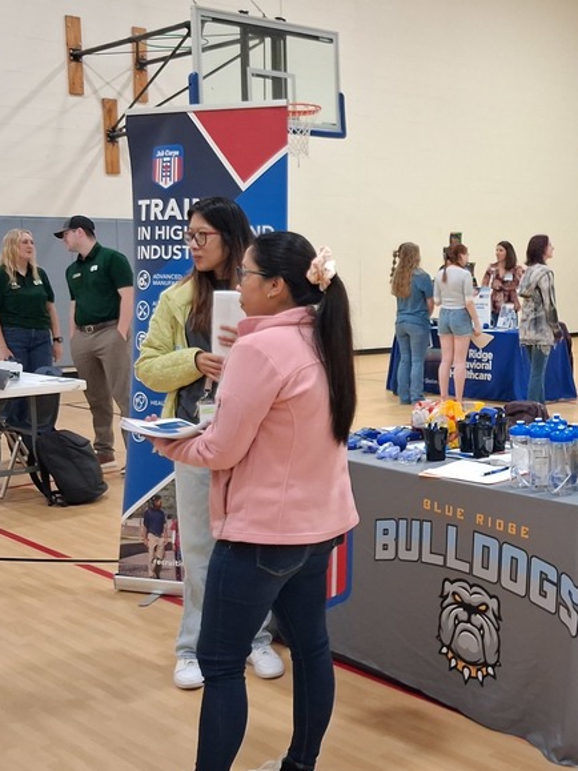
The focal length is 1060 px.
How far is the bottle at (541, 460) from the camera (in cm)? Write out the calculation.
Edges: (539, 421), (539, 491)
Physical size ~ 22.3 cm
Size in pixels = 491 - 421 = 70 px
Distance = focal length * physical size / size in pixels = 1060 * 22.3 / 70 = 337.7 cm
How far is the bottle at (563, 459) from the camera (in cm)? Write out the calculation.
Edges: (565, 425), (563, 493)
Physical size ~ 21.7 cm
Size in pixels = sqrt((565 - 563)**2 + (493 - 425)**2) = 68 px
Distance = focal length * physical size / size in pixels = 1060 * 21.7 / 68 = 338.3 cm
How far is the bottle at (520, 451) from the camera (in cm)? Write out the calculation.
Edges: (519, 422), (520, 487)
Physical size ~ 20.6 cm
Size in pixels = sqrt((520 - 519)**2 + (487 - 422)**2) = 65 px
Distance = focal length * physical size / size in pixels = 1060 * 20.6 / 65 = 335.9 cm
